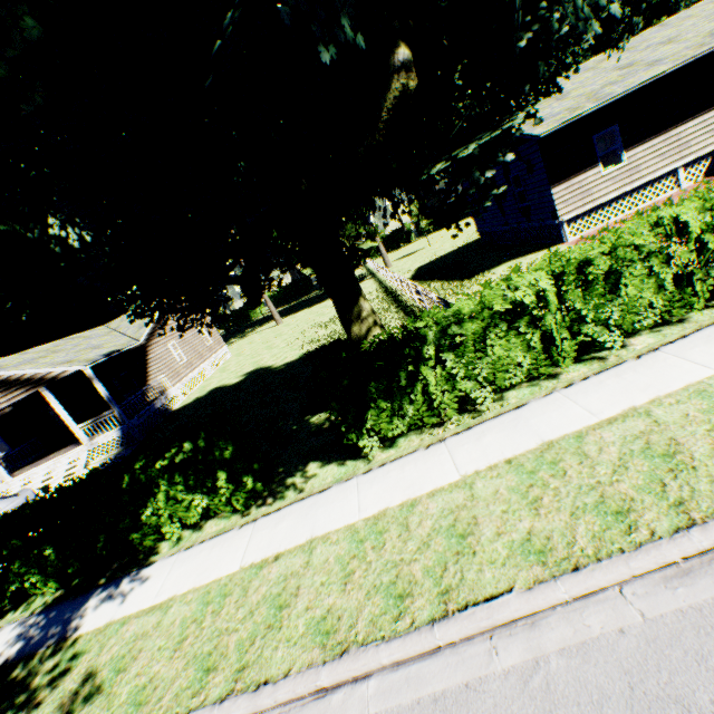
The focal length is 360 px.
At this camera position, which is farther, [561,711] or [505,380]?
[505,380]

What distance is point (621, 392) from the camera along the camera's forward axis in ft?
18.6

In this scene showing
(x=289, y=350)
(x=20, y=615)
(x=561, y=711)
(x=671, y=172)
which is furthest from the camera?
(x=289, y=350)

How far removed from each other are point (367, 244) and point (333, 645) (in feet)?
117

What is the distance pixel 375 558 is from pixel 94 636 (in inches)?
209

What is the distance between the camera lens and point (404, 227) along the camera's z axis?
57.3 meters

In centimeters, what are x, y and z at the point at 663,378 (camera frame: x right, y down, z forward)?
(475, 34, 554)

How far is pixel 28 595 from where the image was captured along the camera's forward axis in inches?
345

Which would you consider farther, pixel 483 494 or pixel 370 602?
pixel 483 494

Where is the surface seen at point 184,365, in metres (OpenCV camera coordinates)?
(-12.03, 0.58, 24.92)

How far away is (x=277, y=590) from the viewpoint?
5203 mm

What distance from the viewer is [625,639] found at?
3.11 m

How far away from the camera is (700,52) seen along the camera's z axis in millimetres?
12445

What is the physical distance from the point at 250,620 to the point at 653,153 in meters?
20.5

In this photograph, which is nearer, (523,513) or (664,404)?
(523,513)

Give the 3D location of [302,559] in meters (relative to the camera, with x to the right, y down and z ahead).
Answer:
(-0.84, 3.14, 5.53)

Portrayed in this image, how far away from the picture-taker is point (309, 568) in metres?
5.30

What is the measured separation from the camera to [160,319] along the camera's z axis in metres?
8.23

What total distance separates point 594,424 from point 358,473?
159 inches

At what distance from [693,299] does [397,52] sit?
657 cm

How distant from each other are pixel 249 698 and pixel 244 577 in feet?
6.20

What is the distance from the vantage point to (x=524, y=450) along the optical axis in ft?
18.0

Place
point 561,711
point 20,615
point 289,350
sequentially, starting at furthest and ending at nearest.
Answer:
point 289,350
point 20,615
point 561,711
